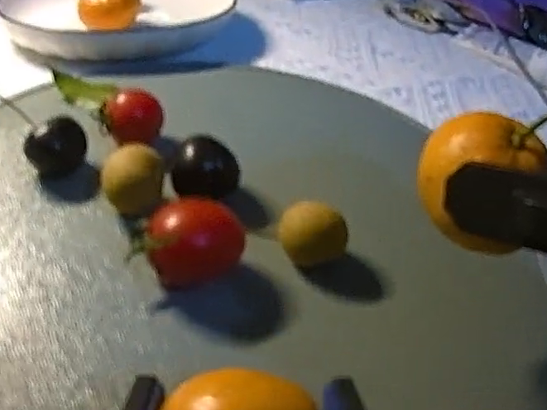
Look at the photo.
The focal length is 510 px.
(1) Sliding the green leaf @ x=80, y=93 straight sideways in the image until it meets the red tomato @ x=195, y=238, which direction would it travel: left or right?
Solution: Right.
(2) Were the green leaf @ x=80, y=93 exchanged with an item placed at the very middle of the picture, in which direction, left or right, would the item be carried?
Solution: Left.
